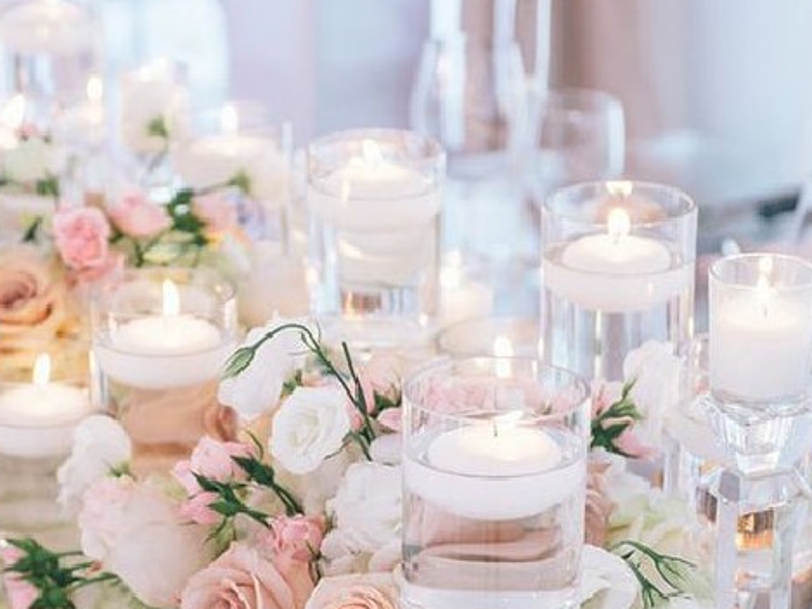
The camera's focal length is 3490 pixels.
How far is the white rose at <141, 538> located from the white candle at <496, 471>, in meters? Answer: A straight line from the white rose at <141, 538> to the white candle at <496, 471> would be 0.20 m long.
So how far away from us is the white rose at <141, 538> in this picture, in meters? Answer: The white rose at <141, 538> sits 1.54 m from the camera.
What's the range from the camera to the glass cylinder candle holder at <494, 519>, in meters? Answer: Seen from the camera, the glass cylinder candle holder at <494, 519> lies at a depth of 1.39 m.
